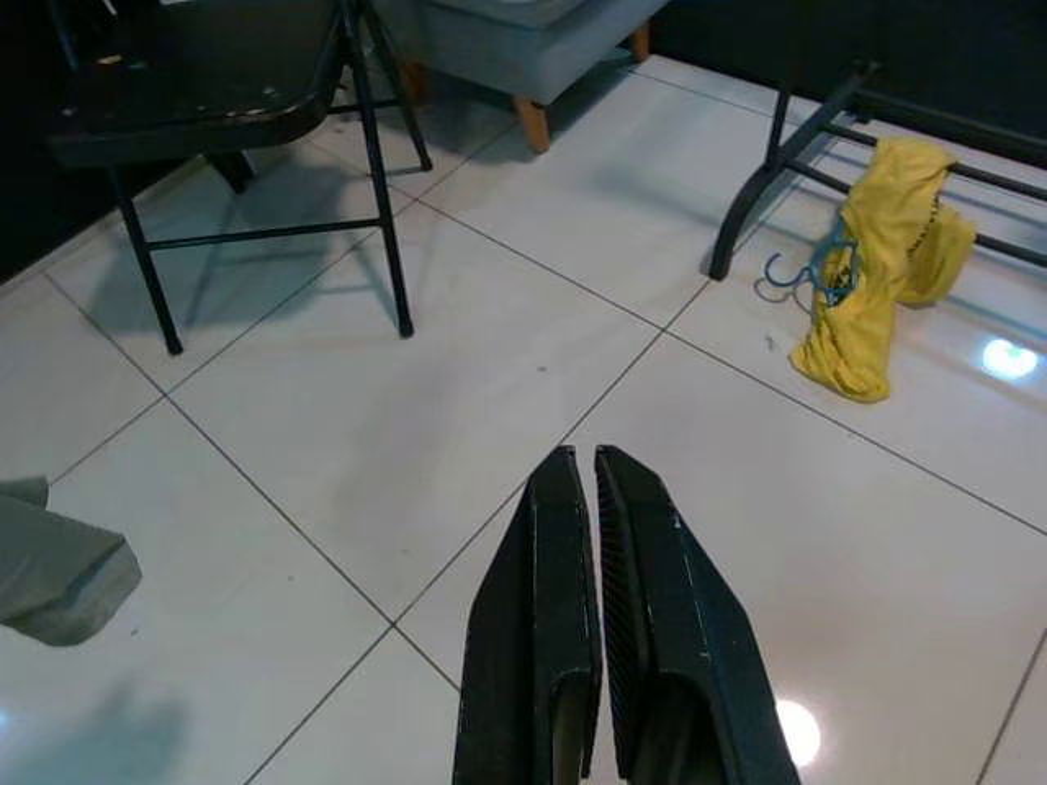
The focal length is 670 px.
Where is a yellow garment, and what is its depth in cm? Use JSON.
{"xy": [889, 211], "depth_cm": 89.4}
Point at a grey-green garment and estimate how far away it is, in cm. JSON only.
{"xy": [71, 571], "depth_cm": 37.9}
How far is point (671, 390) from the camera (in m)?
0.927
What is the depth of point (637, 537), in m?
0.083
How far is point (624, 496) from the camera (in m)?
0.091
